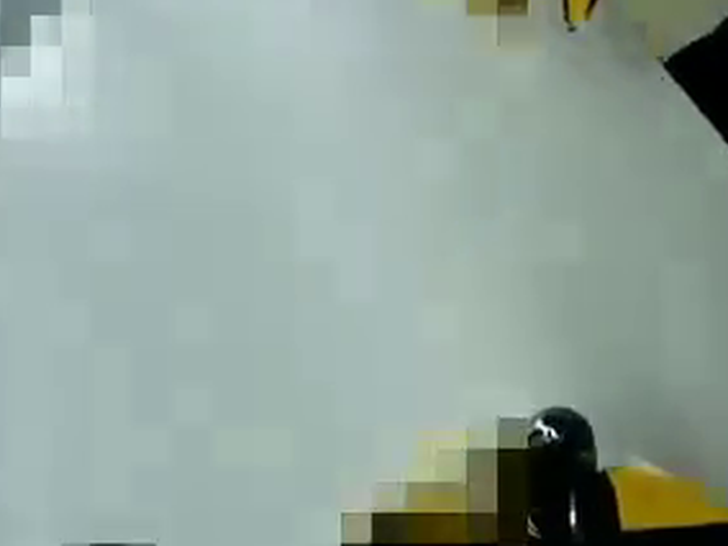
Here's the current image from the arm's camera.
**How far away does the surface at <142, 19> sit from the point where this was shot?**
About 0.428 meters from the camera.

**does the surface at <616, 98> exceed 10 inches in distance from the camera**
No

